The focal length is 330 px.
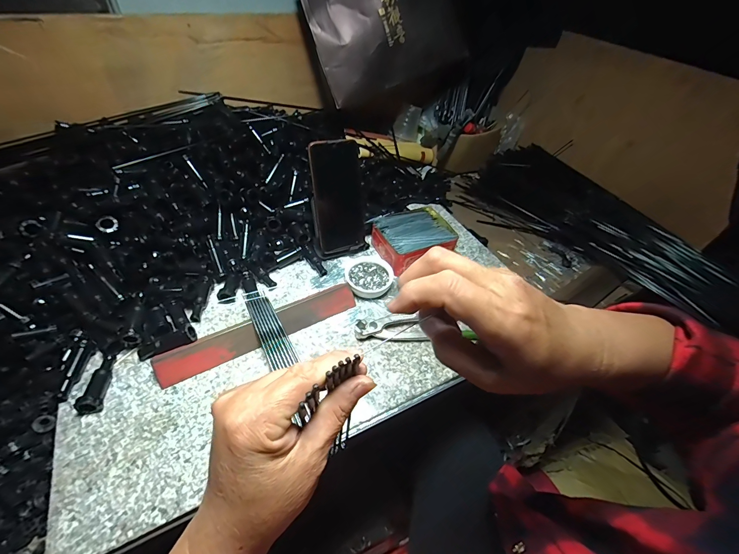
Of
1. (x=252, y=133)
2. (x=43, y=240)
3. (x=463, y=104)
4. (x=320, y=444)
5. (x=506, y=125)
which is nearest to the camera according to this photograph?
(x=320, y=444)

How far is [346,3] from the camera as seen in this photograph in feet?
1.86

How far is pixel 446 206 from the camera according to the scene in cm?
75.0

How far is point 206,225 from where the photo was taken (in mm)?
526

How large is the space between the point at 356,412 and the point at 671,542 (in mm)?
274

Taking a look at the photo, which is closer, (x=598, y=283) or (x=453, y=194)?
(x=598, y=283)

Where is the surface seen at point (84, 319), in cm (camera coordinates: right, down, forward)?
(-35.1, 5.2, 41.2)

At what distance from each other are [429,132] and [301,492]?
75.6 centimetres

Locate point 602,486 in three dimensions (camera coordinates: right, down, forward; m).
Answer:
(0.645, 0.581, 0.923)

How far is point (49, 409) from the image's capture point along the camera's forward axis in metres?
0.36

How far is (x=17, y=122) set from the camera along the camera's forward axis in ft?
1.72

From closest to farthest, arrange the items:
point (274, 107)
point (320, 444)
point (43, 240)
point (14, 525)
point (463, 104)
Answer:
1. point (320, 444)
2. point (14, 525)
3. point (43, 240)
4. point (274, 107)
5. point (463, 104)

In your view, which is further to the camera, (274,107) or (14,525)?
(274,107)

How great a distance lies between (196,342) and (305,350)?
0.13 metres

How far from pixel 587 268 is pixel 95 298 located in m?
0.80

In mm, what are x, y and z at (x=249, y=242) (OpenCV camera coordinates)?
(-195, -56, 541)

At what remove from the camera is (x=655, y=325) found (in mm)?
245

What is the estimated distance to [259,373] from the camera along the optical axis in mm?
410

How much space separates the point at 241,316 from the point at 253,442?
1.086ft

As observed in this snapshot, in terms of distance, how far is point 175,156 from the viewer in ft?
1.83

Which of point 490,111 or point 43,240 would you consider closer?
point 43,240

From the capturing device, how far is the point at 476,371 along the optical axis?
7.92 inches

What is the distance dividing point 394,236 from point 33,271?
490 mm
